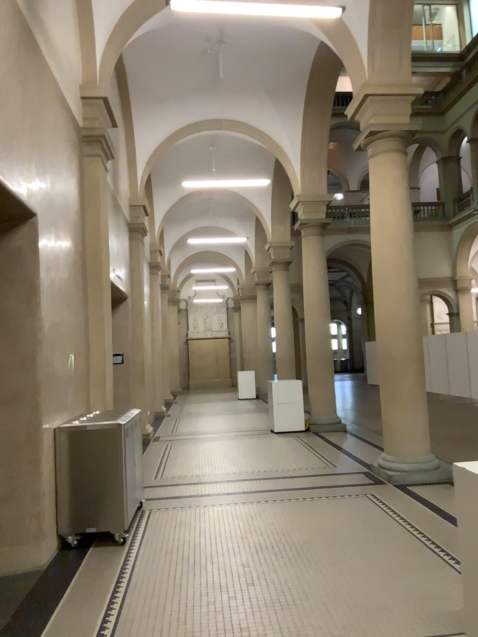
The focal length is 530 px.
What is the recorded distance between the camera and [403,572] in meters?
3.54

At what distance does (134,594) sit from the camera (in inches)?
136

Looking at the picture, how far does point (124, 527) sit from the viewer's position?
4.54 meters

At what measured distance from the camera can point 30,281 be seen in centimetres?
414

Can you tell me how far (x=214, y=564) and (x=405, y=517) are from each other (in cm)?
182

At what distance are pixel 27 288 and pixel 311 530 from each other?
3.02 meters

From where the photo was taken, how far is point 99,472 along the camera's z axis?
4441 mm

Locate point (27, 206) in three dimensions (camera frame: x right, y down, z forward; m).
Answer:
(-1.61, -0.84, 4.02)

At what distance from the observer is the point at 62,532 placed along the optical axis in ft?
14.2

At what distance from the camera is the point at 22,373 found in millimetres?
4066

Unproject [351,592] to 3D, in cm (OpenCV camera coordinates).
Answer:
(69, 172, 331)

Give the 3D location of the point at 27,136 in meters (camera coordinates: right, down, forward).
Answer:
(-1.57, -1.33, 3.92)

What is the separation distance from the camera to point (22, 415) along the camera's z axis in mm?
4074

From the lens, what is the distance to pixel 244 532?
4418 mm

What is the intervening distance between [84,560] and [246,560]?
4.07ft
